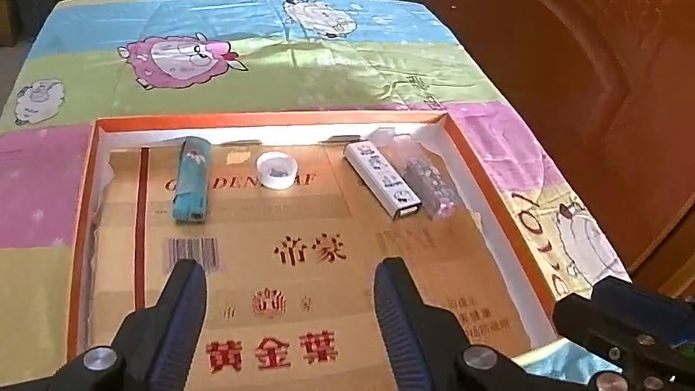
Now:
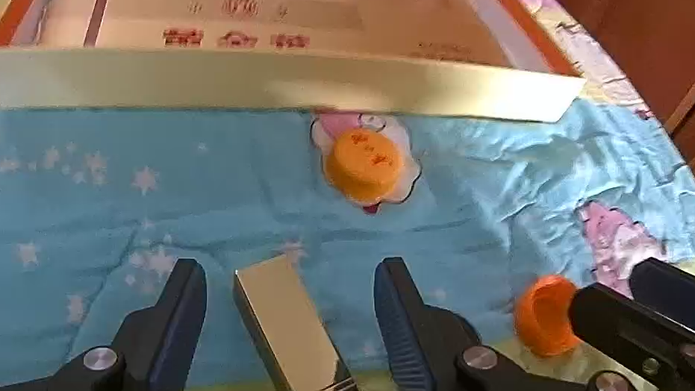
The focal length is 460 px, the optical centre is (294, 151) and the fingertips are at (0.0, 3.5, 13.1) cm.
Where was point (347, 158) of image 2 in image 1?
out of view
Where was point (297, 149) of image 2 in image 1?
out of view
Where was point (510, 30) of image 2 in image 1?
[513, 264]
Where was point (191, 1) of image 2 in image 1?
[223, 303]
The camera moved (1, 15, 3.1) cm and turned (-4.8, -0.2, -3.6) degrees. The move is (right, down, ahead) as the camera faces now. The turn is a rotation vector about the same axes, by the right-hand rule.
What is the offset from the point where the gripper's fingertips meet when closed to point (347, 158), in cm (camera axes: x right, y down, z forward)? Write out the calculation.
Match in image 1: out of view, so can't triangulate
Depth ≈ 17.8 cm
Right of the camera = (x - centre x) × depth / focal length = (347 - 294) × 17.8 / 460 = 2.1 cm
Down from the camera = (y - centre y) × depth / focal length = (158 - 151) × 17.8 / 460 = 0.3 cm
From the fingertips = (right, down, depth) - fingertips = (2.1, 0.3, 17.8) - (0.0, 3.5, 13.1) = (2.1, -3.2, 4.7) cm
If I closed now, would that point be between the fingertips? no
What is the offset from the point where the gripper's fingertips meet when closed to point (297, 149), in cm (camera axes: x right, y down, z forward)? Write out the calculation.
Match in image 1: out of view, so can't triangulate
Depth ≈ 19.1 cm
Right of the camera = (x - centre x) × depth / focal length = (297 - 294) × 19.1 / 460 = 0.1 cm
Down from the camera = (y - centre y) × depth / focal length = (149 - 151) × 19.1 / 460 = -0.1 cm
From the fingertips = (right, down, depth) - fingertips = (0.1, -0.1, 19.1) - (0.0, 3.5, 13.1) = (0.1, -3.6, 6.0) cm
If I closed now, would that point be between the fingertips? no
